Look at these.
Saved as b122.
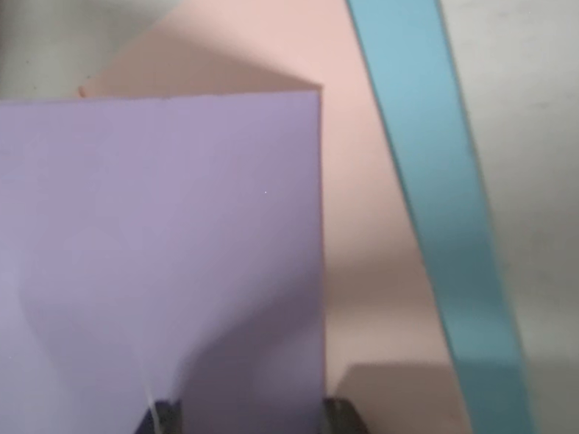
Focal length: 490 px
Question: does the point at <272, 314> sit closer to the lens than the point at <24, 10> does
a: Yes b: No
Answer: a

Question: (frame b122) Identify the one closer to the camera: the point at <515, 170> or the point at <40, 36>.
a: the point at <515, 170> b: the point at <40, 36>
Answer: a

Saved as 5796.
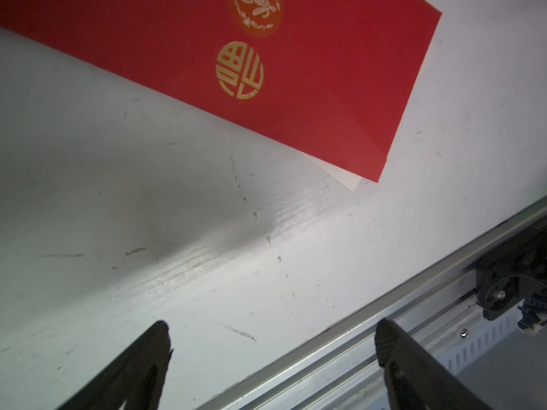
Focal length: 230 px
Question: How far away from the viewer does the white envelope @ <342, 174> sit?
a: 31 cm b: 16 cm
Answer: b

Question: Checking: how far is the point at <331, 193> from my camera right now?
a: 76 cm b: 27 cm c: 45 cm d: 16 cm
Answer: d

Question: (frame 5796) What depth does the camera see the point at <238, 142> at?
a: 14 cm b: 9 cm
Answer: a

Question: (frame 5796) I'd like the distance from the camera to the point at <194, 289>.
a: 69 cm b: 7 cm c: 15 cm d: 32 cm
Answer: c

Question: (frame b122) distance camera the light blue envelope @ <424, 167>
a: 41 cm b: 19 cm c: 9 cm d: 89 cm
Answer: c

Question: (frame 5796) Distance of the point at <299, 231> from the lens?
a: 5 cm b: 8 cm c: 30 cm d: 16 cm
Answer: d

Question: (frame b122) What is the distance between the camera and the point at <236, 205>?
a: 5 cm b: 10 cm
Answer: b

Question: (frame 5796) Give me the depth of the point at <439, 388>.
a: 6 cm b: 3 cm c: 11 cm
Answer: a

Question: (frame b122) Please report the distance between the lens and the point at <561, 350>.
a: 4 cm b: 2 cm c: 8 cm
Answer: c

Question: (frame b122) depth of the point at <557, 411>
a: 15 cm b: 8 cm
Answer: b

